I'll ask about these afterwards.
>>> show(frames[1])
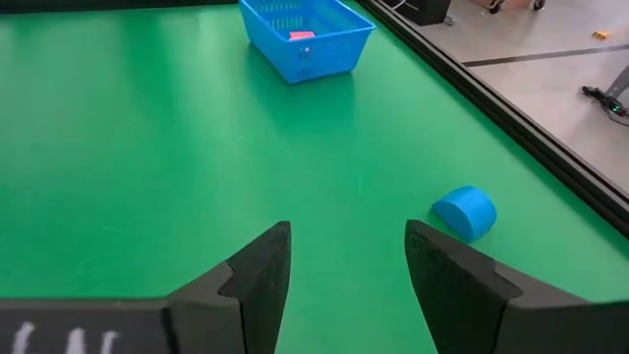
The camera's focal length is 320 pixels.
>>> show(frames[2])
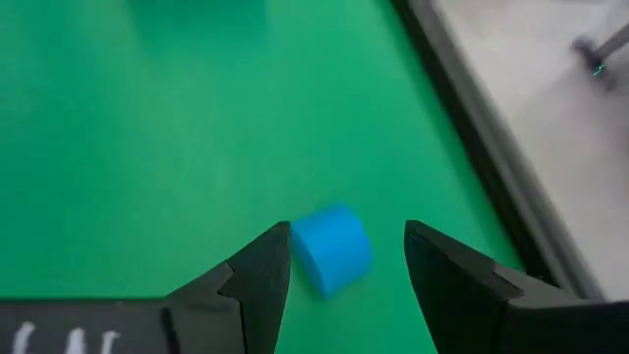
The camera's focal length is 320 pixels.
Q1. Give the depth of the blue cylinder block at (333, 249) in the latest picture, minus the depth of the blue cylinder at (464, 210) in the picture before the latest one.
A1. -0.078 m

